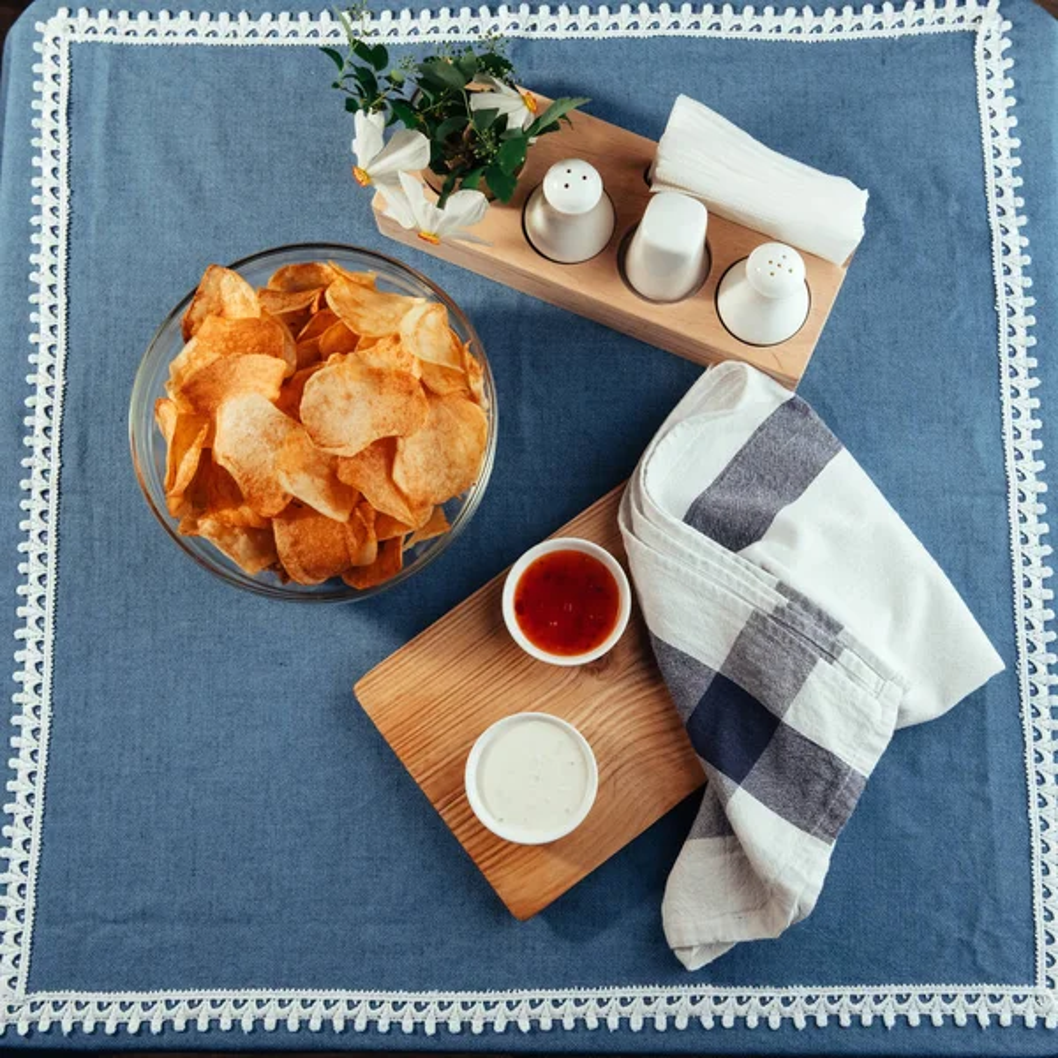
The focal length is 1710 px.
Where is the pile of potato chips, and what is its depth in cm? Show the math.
Position in the image: (318, 422)
Edge pixels: (170, 376), (476, 471)
Size in pixels = √((476 - 170)² + (471 - 376)²) = 320 px
Physical size ≈ 17.3 cm
Distance from the camera = focal length · physical size / size in pixels = 1710 · 17.3 / 320 = 92.4 cm
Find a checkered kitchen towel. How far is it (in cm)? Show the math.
Position in the image: (780, 644)
Edge pixels: (769, 379), (785, 924)
Size in pixels = √((785 - 769)² + (924 - 379)²) = 545 px
Physical size ≈ 31.9 cm
Distance from the camera = focal length · physical size / size in pixels = 1710 · 31.9 / 545 = 100.1 cm
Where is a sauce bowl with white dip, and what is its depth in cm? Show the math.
Position in the image: (531, 778)
Edge pixels: (468, 767), (596, 790)
Size in pixels = √((596 - 468)² + (790 - 767)²) = 130 px
Physical size ≈ 7.7 cm
Distance from the camera = focal length · physical size / size in pixels = 1710 · 7.7 / 130 = 101.3 cm
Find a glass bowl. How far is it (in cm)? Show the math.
Position in the image: (157, 445)
Edge pixels: (161, 522), (454, 304)
Size in pixels = √((454 - 161)² + (522 - 304)²) = 365 px
Physical size ≈ 21.0 cm
Distance from the camera = focal length · physical size / size in pixels = 1710 · 21.0 / 365 = 98.4 cm
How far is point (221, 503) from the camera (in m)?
0.943
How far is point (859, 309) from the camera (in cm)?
106.0
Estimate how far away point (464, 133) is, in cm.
96.5
